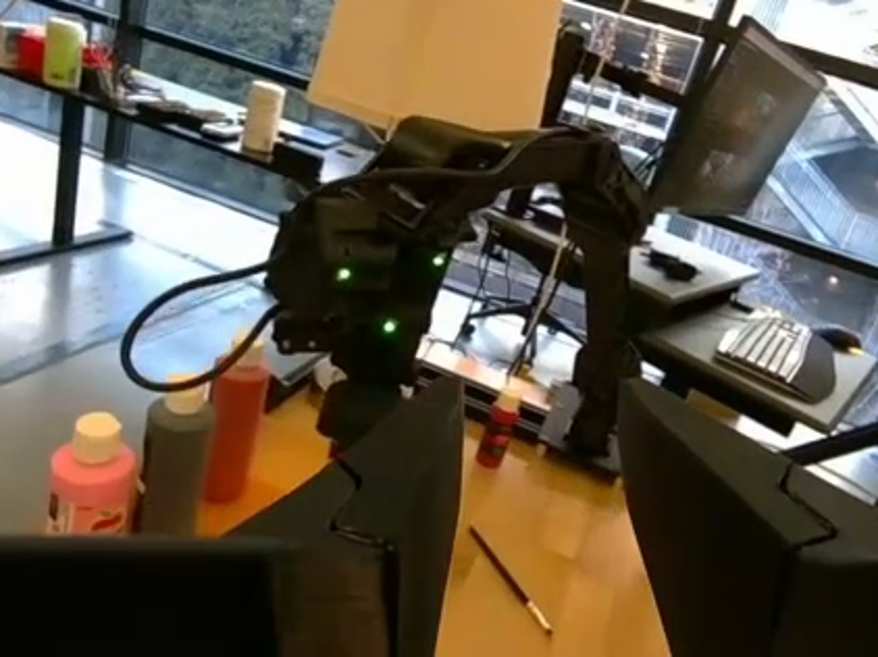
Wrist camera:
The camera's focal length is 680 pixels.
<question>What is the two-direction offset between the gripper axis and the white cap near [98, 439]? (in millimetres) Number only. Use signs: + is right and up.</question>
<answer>(-254, -182)</answer>
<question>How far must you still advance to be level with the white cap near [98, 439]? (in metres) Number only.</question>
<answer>0.273</answer>
